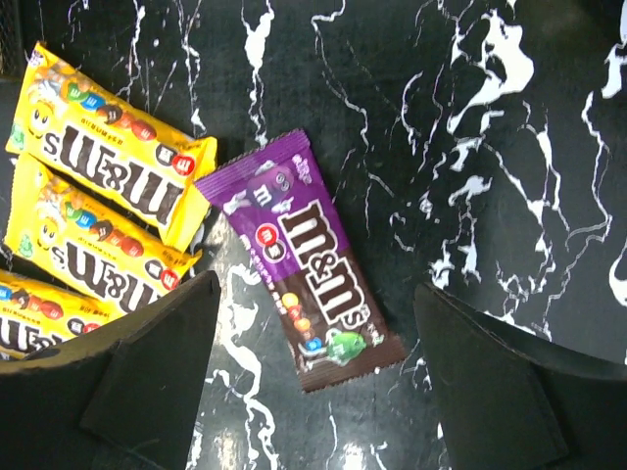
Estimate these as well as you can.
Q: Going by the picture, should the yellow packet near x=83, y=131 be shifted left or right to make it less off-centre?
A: right
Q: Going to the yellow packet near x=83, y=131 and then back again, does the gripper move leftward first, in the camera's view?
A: yes
